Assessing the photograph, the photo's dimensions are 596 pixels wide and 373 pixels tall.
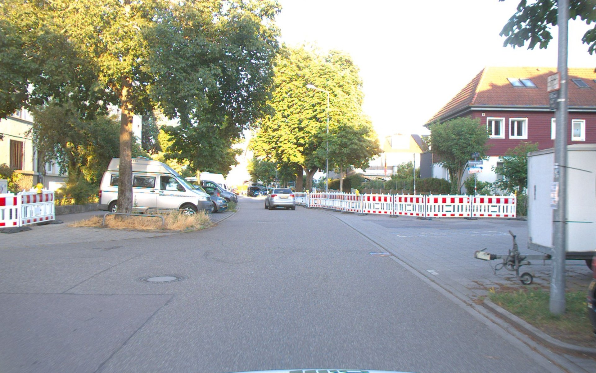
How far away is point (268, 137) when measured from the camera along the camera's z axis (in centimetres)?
5350

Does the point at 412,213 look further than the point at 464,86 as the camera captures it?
No

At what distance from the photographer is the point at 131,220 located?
18145 mm

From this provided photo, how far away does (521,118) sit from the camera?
99.6ft

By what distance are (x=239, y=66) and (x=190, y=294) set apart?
436 inches

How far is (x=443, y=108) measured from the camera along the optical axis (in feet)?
123

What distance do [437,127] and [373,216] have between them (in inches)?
275

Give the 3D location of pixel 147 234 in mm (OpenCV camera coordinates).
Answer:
(-4995, 1557, 16079)

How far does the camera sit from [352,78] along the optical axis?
49.0 metres

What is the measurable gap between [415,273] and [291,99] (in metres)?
43.9

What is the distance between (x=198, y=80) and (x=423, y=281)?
980cm

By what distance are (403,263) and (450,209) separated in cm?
1998

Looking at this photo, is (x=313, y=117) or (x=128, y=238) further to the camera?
(x=313, y=117)

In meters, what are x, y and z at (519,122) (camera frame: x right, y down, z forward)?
(14.73, -3.93, 34.13)

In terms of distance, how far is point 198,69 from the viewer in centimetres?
1588

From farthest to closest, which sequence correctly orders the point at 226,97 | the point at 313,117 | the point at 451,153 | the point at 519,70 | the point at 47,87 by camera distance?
the point at 313,117
the point at 519,70
the point at 451,153
the point at 226,97
the point at 47,87

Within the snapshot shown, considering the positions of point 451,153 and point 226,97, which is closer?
point 226,97

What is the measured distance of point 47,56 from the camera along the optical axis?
16408 mm

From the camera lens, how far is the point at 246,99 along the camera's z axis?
2108 centimetres

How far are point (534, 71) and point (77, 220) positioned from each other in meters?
29.9

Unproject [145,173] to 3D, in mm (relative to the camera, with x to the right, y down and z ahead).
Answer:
(-6768, -396, 21564)

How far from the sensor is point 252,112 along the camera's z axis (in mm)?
20913

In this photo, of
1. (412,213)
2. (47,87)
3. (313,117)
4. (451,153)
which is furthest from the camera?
(313,117)
